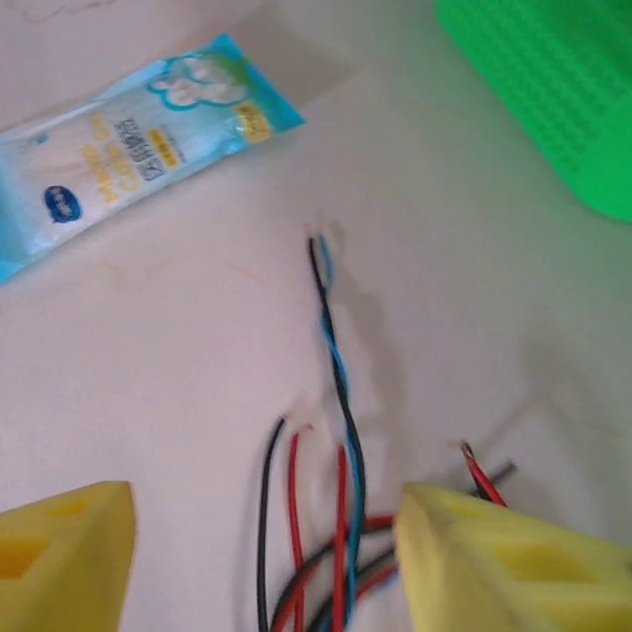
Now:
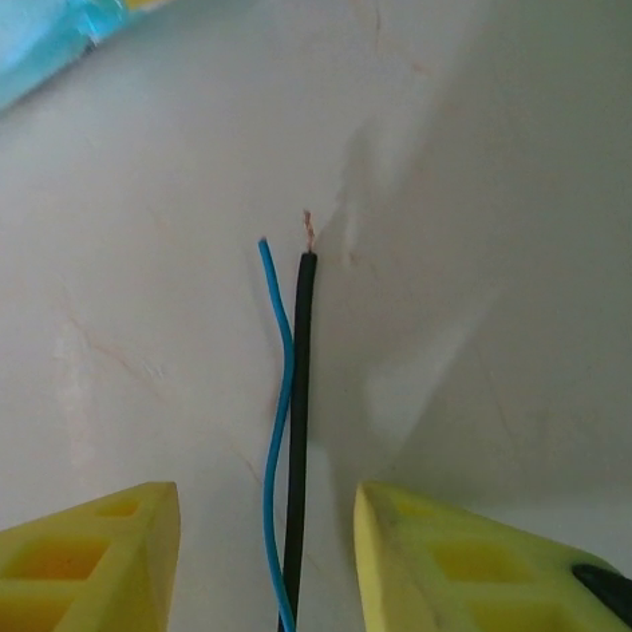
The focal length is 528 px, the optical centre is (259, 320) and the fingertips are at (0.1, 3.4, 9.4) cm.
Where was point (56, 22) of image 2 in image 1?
[220, 144]
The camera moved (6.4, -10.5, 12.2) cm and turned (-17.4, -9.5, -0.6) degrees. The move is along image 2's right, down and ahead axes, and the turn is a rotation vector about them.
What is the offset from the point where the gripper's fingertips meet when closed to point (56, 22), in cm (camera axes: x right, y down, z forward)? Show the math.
In image 1: (220, 144)
Lens distortion: small
Corrected for the turn = (220, 144) rotated by (17.4, 9.5, 0.6) degrees = (312, -62)
Parallax in x = 312 - 56 = 256 px
Pixels from centre = 312 - 259 = 53 px
Depth = (focal length * move right - pixels from centre * move ahead) / parallax = (528 * 6.4 - 53 * 12.2) / 256 = (3379.2 - 646.6) / 256 = 2732.6 / 256 = 10.7 cm
Right of the camera = (x - centre x) * depth / focal length = (56 - 259) * 10.7 / 528 = -4.1 cm
Down from the camera = (y - centre y) * depth / focal length = (22 - 320) * 10.7 / 528 = -6.0 cm
From the fingertips = (right, down, depth) - fingertips = (-4.1, -6.0, 10.7) - (0.1, 3.4, 9.4) = (-4.2, -9.4, 1.3) cm
Would closing now pinch that exact spot? no
